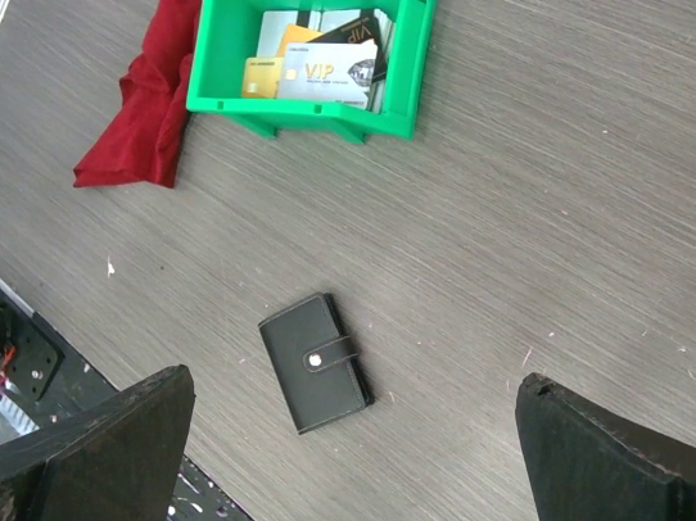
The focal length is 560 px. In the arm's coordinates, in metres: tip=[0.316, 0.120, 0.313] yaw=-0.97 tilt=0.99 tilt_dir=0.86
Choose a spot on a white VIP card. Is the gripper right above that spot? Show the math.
White VIP card: at (326, 67)
Going straight down, the gripper lands at: (498, 361)
Error right in the image ≈ -0.132 m
Error up in the image ≈ 0.246 m
Image right, in the arm's axes = (cos(yaw), sin(yaw)) = (cos(-0.97), sin(-0.97)) = (0.565, -0.825)
Image up, in the arm's axes = (-sin(yaw), cos(yaw)) = (0.825, 0.565)
Move = error right × image right + error up × image up = -0.132 × (0.565, -0.825) + 0.246 × (0.825, 0.565) = (0.128, 0.248) m
Goal = tip + move = (0.316, 0.120) + (0.128, 0.248) = (0.444, 0.368) m
Length of the move = √(0.128² + 0.248²) = 0.279 m
Lined up (within 0.02 m)? 0.279 ≥ 0.02, so no
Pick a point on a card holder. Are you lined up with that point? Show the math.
Card holder: at (311, 347)
Going straight down, the gripper lands at: (498, 361)
Error right in the image ≈ -0.152 m
Error up in the image ≈ 0.012 m
Image right, in the arm's axes = (cos(yaw), sin(yaw)) = (cos(-0.97), sin(-0.97)) = (0.565, -0.825)
Image up, in the arm's axes = (-sin(yaw), cos(yaw)) = (0.825, 0.565)
Move = error right × image right + error up × image up = -0.152 × (0.565, -0.825) + 0.012 × (0.825, 0.565) = (-0.076, 0.132) m
Goal = tip + move = (0.316, 0.120) + (-0.076, 0.132) = (0.240, 0.252) m
Length of the move = √((-0.076)² + 0.132²) = 0.152 m
Lined up (within 0.02 m)? 0.152 ≥ 0.02, so no
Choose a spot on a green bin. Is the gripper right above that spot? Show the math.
Green bin: at (224, 44)
Going straight down, the gripper lands at: (498, 361)
Error right in the image ≈ -0.213 m
Error up in the image ≈ 0.266 m
Image right, in the arm's axes = (cos(yaw), sin(yaw)) = (cos(-0.97), sin(-0.97)) = (0.565, -0.825)
Image up, in the arm's axes = (-sin(yaw), cos(yaw)) = (0.825, 0.565)
Move = error right × image right + error up × image up = -0.213 × (0.565, -0.825) + 0.266 × (0.825, 0.565) = (0.099, 0.326) m
Goal = tip + move = (0.316, 0.120) + (0.099, 0.326) = (0.415, 0.446) m
Length of the move = √(0.099² + 0.326²) = 0.341 m
Lined up (within 0.02 m)? 0.341 ≥ 0.02, so no
